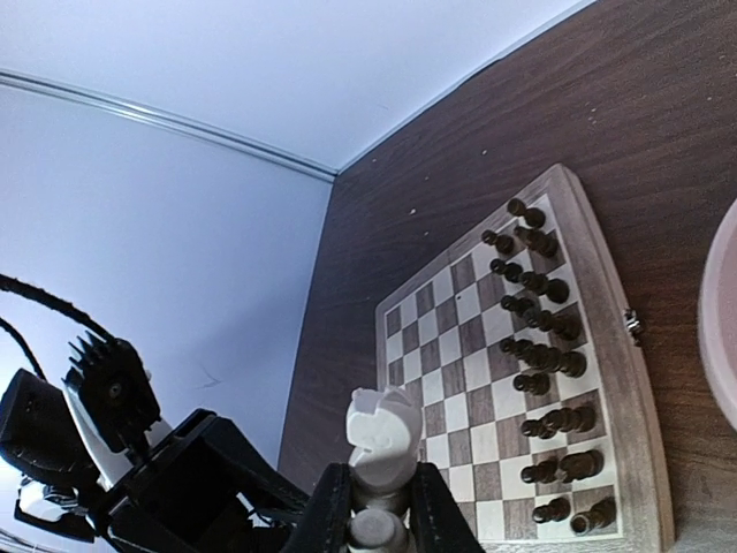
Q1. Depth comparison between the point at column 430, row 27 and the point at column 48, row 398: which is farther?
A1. point at column 430, row 27

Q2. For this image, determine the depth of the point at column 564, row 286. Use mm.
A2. 248

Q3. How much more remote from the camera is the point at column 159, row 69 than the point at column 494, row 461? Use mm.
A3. 334

